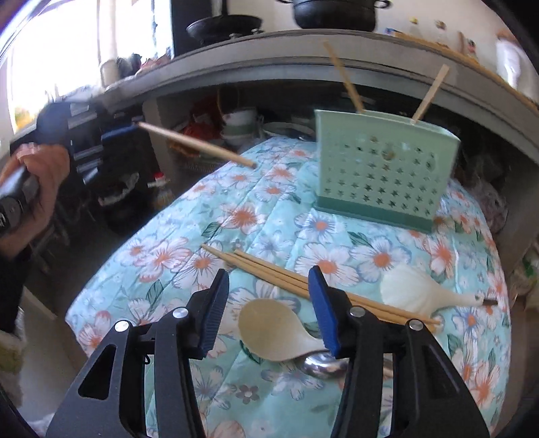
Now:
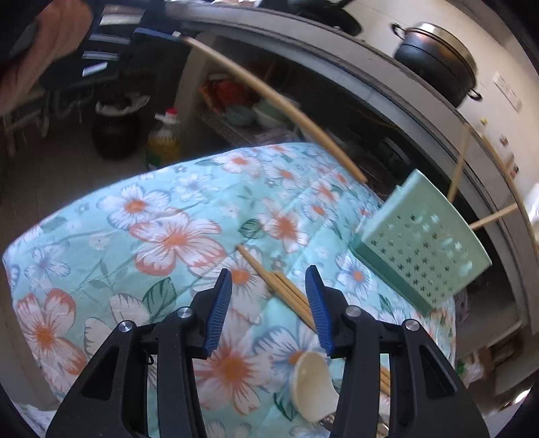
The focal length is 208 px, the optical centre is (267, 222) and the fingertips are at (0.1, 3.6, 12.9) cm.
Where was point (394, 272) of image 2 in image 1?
[366, 206]
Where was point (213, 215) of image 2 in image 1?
[183, 233]
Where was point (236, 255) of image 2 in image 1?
[200, 251]
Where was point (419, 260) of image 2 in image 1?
[379, 182]
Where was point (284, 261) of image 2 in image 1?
[243, 241]
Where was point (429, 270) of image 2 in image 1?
[395, 186]
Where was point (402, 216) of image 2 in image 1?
[333, 154]
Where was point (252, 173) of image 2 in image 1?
[209, 191]
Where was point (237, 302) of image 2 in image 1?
[202, 279]
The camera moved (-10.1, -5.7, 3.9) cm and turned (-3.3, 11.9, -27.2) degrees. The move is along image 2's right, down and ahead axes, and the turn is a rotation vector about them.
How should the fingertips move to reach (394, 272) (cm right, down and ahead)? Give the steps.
Same point in image 1: (366, 206)
Lens distortion: too large to triangulate
Depth ≈ 24.6 cm
Right of the camera ≈ 17.9 cm
Down from the camera ≈ 7.0 cm
From the fingertips = (right, down, depth) - fingertips = (17.9, 7.0, 24.6) - (0.1, 3.6, 12.9) = (17.8, 3.4, 11.7) cm
Between the fingers? no
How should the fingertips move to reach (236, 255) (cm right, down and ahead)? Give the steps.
Same point in image 1: (200, 251)
Lens distortion: small
Corrected for the turn = (200, 251) rotated by (3.3, -11.9, 27.2) degrees = (146, 194)
Parallax in x = 146 - 236 = -90 px
Pixels from centre = 146 - 267 = -121 px
Depth = (focal length · move right - pixels from centre · move ahead) / parallax = (208 · (-10.1) - (-121) · 3.9) / (-90) = (-2100.8 - (-471.9)) / (-90) = -1628.9 / (-90) = 18.1 cm
Right of the camera = (x - centre x) · depth / focal length = (236 - 267) · 18.1 / 208 = -2.7 cm
Down from the camera = (y - centre y) · depth / focal length = (255 - 222) · 18.1 / 208 = 2.9 cm
From the fingertips = (right, down, depth) - fingertips = (-2.7, 2.9, 18.1) - (0.1, 3.6, 12.9) = (-2.8, -0.7, 5.2) cm
Between the fingers? no
